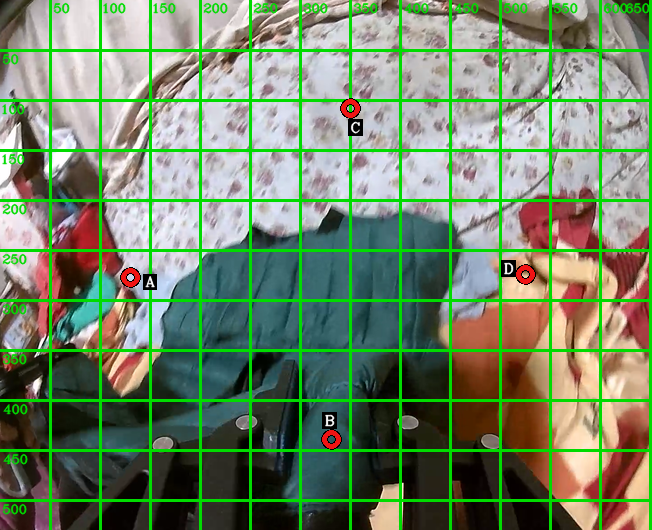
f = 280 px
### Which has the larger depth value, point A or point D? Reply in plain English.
Probably point A.

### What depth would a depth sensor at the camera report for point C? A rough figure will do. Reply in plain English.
It's roughly 433 millimeters from the lens.

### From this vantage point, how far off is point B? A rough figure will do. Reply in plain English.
Roughly 71 millimeters.

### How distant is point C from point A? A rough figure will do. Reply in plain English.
About 696 millimeters.

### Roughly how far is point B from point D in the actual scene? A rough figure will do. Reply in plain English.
396 millimeters

